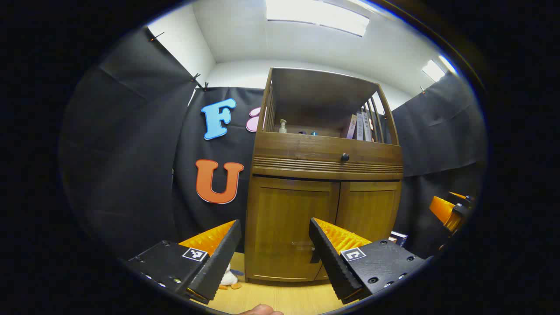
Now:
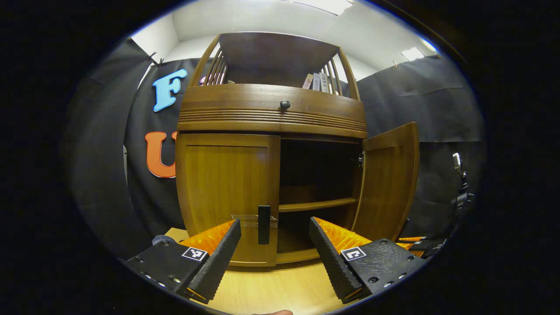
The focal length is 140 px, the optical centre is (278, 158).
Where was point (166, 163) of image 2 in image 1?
[216, 191]
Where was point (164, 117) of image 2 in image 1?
[217, 147]
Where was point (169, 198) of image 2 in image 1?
[215, 222]
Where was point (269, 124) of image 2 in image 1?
[331, 173]
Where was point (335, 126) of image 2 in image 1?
[380, 172]
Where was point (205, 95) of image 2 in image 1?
[276, 143]
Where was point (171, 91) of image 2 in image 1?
[222, 121]
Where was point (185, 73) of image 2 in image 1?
[234, 104]
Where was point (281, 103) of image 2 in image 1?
[342, 156]
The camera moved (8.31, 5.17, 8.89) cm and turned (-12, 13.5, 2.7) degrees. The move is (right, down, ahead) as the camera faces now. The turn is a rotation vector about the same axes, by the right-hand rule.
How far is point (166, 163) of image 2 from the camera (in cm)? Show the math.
Match in image 1: (216, 191)
Lens distortion: too large to triangulate
Depth by eye ≈ 57.8 cm
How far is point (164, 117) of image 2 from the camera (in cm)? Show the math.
Match in image 1: (217, 147)
Lens distortion: too large to triangulate
Depth by eye ≈ 56.1 cm
